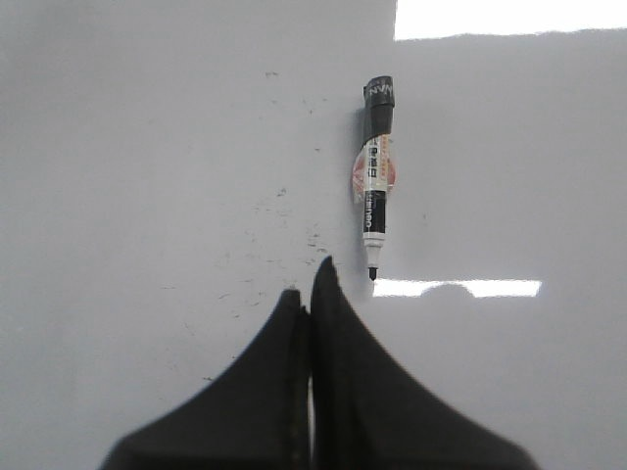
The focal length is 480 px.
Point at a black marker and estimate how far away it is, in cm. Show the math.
Position in the image: (377, 92)
Edges: (376, 277), (379, 76)
Apparent span = sqrt((379 - 376)^2 + (277 - 76)^2) = 201 px
Physical span: about 13.8 cm
Depth = focal length * physical span / apparent span = 480 * 13.8 / 201 = 33.0 cm
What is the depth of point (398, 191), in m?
0.348
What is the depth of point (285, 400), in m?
0.070
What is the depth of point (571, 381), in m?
0.312
